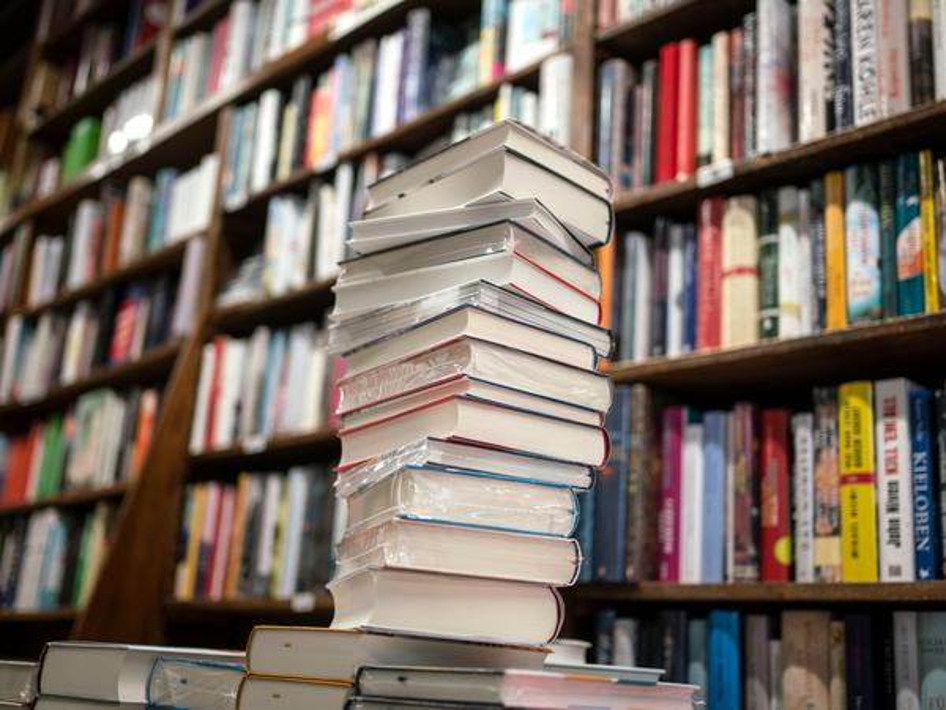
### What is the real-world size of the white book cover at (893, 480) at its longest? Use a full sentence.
Lengthwise, the white book cover at (893, 480) comes in at around 0.21 meters.

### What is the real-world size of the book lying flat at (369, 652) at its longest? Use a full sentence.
Lengthwise, the book lying flat at (369, 652) comes in at around 0.26 meters.

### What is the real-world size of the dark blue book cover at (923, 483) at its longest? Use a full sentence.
Lengthwise, the dark blue book cover at (923, 483) comes in at around 0.20 meters.

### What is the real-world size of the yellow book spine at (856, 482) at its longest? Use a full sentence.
Lengthwise, the yellow book spine at (856, 482) comes in at around 0.21 meters.

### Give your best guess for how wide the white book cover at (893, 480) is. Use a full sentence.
The estimated width of the white book cover at (893, 480) is 0.04 meters.

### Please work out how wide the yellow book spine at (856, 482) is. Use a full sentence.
The span of the yellow book spine at (856, 482) from edge to edge is 0.04 meters.

